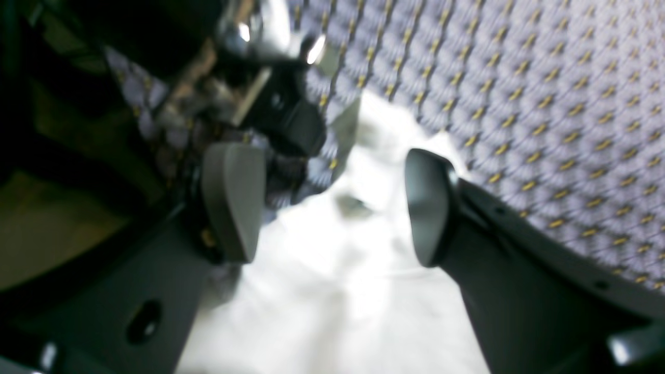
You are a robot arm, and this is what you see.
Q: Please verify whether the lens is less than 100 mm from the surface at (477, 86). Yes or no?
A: No.
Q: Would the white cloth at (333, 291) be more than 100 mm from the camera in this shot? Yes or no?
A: Yes.
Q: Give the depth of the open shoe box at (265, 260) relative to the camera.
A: Not in view.
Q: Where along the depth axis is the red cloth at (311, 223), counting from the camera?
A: Not in this picture.
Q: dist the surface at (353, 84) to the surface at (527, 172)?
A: Approx. 172 mm.
